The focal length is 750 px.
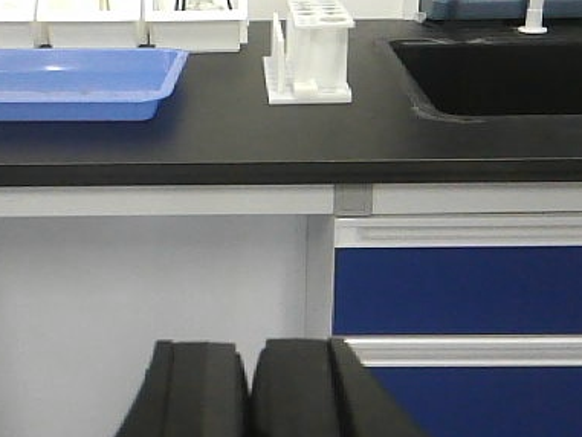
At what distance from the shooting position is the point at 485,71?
49.05 inches

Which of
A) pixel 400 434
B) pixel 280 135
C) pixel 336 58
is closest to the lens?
pixel 400 434

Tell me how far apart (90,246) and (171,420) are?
1125 millimetres

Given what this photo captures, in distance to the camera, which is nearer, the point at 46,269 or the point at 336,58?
the point at 336,58

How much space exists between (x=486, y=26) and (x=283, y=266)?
0.54 metres

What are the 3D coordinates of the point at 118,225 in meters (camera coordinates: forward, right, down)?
(1.165, -0.267, 0.011)

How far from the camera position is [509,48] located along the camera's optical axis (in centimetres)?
123.1

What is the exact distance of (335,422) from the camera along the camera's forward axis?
0.10 m

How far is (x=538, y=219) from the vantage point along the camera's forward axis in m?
0.79

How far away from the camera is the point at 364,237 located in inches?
31.06

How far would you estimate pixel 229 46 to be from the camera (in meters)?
1.16

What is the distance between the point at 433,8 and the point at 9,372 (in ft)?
3.11

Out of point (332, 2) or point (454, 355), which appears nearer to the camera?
point (454, 355)

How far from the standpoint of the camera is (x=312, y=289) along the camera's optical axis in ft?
3.52

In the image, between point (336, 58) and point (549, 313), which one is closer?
point (549, 313)

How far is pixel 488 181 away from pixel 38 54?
63.4cm

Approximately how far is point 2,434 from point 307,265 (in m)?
0.64

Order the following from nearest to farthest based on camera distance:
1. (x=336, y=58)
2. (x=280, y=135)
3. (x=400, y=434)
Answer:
(x=400, y=434), (x=280, y=135), (x=336, y=58)

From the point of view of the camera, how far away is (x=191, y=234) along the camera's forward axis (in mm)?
1177

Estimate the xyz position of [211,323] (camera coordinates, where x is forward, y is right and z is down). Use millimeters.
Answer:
(1245, -130, 172)

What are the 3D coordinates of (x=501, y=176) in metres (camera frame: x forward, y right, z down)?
(0.748, 0.204, -0.041)

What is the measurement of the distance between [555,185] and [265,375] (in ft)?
2.34

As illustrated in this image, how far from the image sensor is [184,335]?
126.8cm
